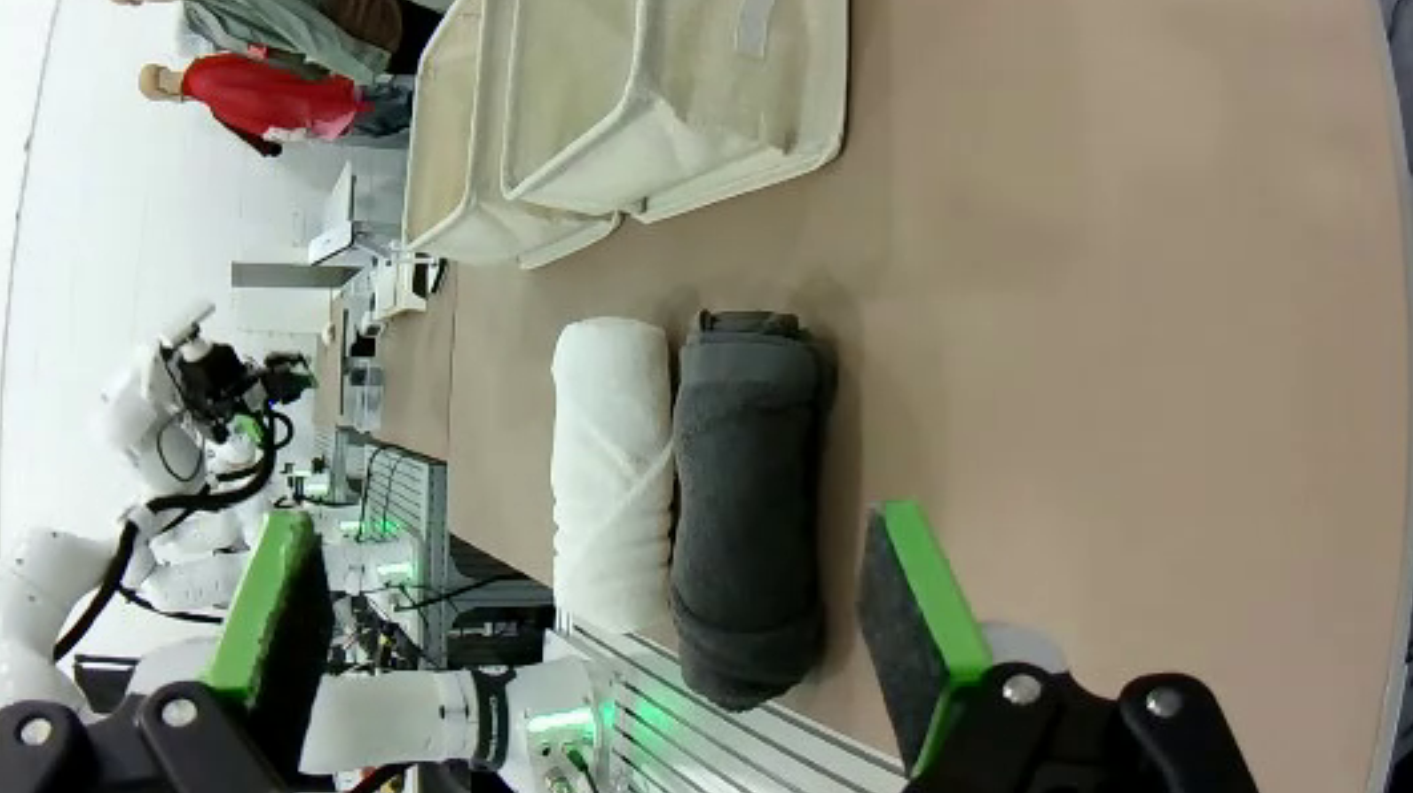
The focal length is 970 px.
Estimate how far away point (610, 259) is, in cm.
83.8
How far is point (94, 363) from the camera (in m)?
4.912
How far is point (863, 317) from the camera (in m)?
0.497
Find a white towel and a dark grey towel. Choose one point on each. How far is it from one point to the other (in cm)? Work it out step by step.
White towel: pixel (613, 453), depth ≈ 64.1 cm
Dark grey towel: pixel (754, 400), depth ≈ 48.5 cm
Difference in the image plane ≈ 9.0 cm
Depth difference = 64.1 - 48.5 = 15.6 cm
Total distance = √(difference in the image plane² + depth difference²) = √(9.0² + 15.6²) = 18.0 cm
